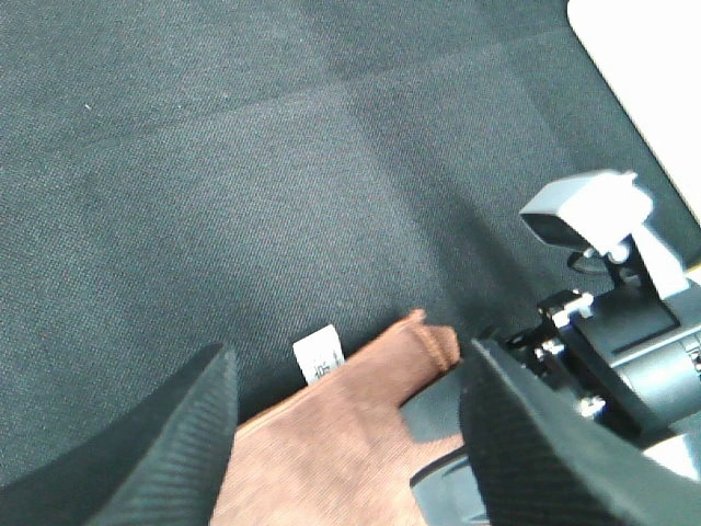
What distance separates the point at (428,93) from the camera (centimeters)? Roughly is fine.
It's about 40 cm away.
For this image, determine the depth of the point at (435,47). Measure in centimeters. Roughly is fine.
42 cm, roughly.
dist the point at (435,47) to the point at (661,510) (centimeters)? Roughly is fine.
Looks like 40 cm.
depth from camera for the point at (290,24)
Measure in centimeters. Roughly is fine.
Somewhere near 38 cm.
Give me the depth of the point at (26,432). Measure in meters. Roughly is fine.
Roughly 0.26 m.
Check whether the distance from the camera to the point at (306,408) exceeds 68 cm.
Nope
